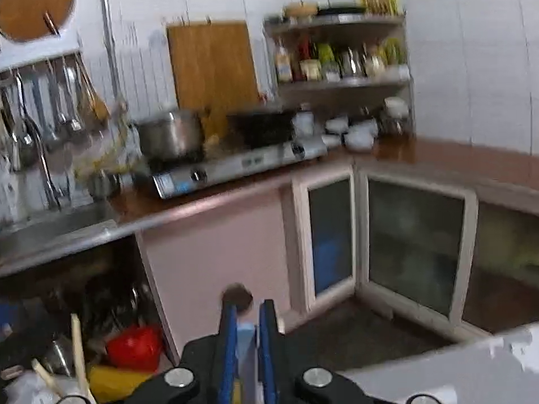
Q1. Give your best guess for how wide the pot at (173, 134) is.
A1. The estimated width of the pot at (173, 134) is 23.8 centimeters.

Q2. What's the camera depth reading for the pot at (173, 134)?
A2. The picture puts the pot at (173, 134) at a depth of 117.8 centimeters.

